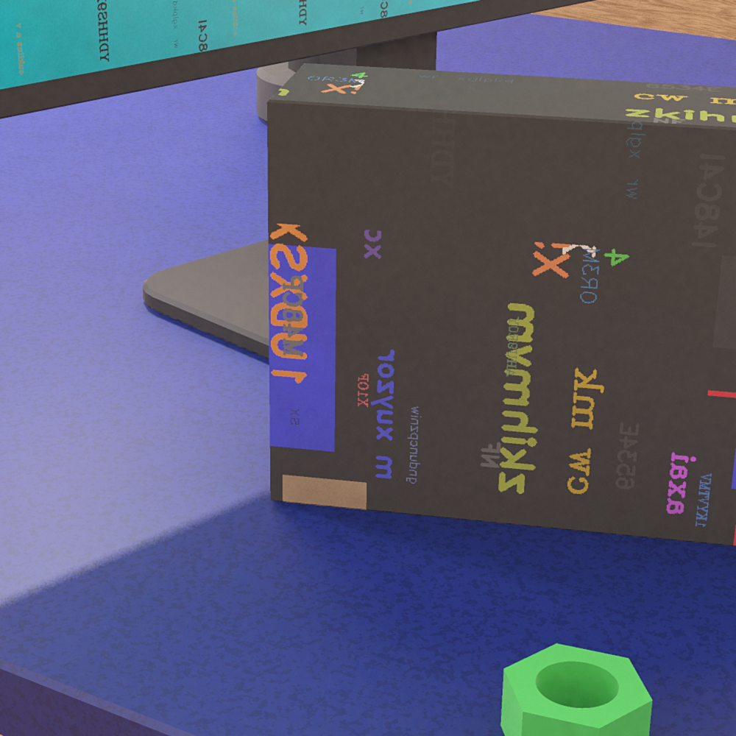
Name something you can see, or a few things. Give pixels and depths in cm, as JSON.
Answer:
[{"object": "nut", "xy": [574, 689], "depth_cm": 51.0}]

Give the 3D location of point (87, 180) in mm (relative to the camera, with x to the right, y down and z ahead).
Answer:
(-169, -113, 1021)

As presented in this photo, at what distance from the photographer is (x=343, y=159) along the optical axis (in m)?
0.58

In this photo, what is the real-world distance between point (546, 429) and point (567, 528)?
40 mm

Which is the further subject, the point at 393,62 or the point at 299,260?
the point at 393,62

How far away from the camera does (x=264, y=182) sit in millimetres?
1023

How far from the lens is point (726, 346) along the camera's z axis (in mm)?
585

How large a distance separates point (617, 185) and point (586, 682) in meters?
0.17

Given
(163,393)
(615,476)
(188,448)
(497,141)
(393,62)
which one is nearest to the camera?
(497,141)

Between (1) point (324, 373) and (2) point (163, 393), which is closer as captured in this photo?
(1) point (324, 373)

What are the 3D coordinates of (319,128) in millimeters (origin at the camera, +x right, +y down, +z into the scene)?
(-17, -82, 581)

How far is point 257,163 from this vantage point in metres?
1.06

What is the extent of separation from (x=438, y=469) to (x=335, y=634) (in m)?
0.09

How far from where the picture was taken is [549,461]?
61.4cm

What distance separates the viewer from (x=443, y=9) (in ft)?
2.66

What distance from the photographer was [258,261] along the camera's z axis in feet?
2.83

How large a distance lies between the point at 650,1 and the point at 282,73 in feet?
11.56

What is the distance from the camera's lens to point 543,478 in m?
0.62
